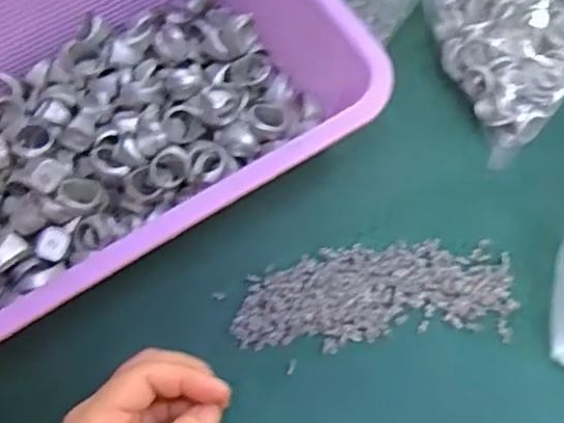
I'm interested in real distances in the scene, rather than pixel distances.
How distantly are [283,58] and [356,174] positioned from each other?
97mm

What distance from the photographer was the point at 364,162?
456mm

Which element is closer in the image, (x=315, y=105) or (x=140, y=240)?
(x=140, y=240)

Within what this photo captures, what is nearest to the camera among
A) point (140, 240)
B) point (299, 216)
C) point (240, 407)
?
point (140, 240)

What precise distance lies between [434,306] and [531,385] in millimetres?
72

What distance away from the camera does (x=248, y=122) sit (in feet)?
1.400

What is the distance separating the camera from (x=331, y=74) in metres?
0.427

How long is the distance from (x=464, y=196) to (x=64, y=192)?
0.261 m

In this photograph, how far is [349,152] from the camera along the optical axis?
18.00 inches

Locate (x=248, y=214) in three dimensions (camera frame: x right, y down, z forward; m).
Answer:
(-0.022, 0.002, 0.433)

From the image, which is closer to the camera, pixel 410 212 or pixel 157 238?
pixel 157 238

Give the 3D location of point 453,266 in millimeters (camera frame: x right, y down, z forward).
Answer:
(108, 34, 426)

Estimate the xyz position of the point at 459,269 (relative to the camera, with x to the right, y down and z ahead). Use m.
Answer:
(0.111, 0.036, 0.425)

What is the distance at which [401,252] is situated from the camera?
43.1 cm

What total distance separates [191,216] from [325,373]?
0.410ft

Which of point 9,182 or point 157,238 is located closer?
point 157,238

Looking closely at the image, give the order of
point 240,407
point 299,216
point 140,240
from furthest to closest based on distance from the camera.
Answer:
point 299,216 → point 240,407 → point 140,240

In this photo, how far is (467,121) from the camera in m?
0.470

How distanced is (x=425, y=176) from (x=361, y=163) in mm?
43

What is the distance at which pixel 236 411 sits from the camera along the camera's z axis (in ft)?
1.304

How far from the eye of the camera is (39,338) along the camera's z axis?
0.406m

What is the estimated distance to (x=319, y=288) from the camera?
0.417 meters

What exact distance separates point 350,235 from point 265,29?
6.13 inches
